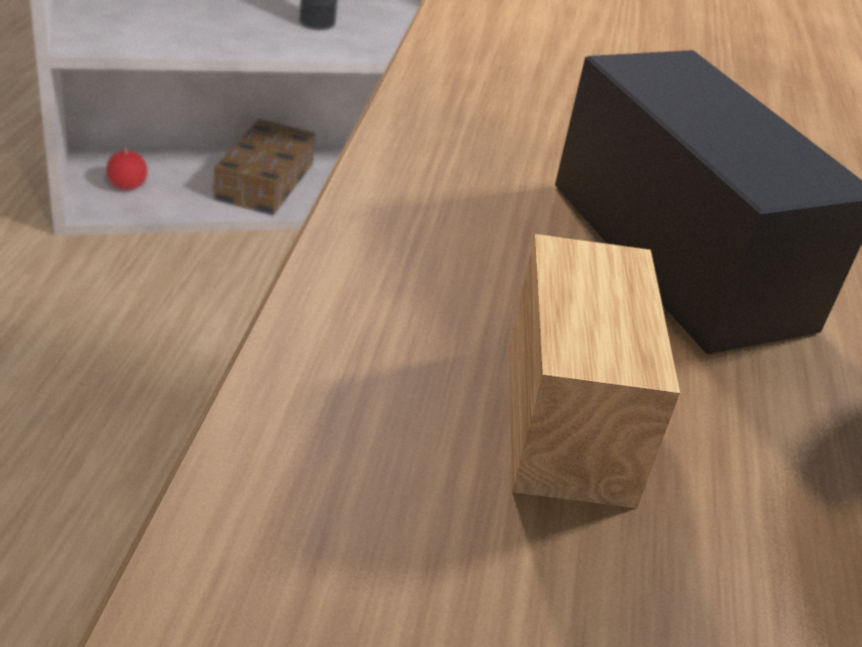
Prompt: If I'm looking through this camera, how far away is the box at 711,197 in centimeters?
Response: Approximately 26.8 centimetres

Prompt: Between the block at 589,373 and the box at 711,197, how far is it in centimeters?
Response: Approximately 7.9 centimetres

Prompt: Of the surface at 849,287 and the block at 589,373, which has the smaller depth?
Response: The block at 589,373

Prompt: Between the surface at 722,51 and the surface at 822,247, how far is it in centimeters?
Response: Approximately 20.4 centimetres

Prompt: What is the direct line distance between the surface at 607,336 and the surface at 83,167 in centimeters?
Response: Approximately 153.8 centimetres

